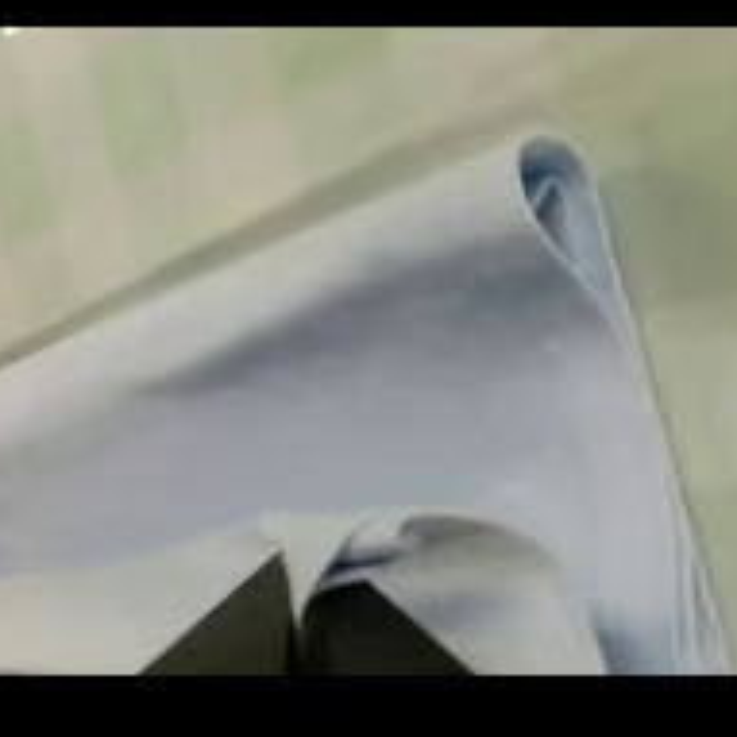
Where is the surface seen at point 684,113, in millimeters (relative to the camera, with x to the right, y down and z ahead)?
(68, -55, 201)

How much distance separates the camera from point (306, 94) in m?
0.254

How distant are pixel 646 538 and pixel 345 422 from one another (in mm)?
89

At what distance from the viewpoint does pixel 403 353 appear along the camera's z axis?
0.821 ft

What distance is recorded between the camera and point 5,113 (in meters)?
0.333

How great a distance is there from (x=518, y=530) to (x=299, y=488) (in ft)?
0.235

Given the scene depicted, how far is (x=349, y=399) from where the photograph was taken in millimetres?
262

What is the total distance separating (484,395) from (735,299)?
6.8 centimetres

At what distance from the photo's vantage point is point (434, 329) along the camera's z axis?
0.800 feet

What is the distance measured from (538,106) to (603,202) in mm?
28

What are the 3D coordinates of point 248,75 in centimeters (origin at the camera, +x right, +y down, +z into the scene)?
(-3.6, -8.7, 26.4)

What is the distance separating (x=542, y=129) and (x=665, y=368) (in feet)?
0.210

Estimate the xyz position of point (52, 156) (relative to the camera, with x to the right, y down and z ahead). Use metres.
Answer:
(-0.117, -0.079, 0.323)

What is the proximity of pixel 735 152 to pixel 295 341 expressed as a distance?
0.401 feet

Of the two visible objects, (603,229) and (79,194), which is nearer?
(603,229)

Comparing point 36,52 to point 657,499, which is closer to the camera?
point 657,499

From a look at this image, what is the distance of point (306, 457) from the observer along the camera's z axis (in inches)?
10.74

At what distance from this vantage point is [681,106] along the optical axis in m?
0.201

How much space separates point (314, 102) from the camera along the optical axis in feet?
0.829

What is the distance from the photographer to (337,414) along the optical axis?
265 mm

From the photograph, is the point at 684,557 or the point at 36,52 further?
the point at 36,52
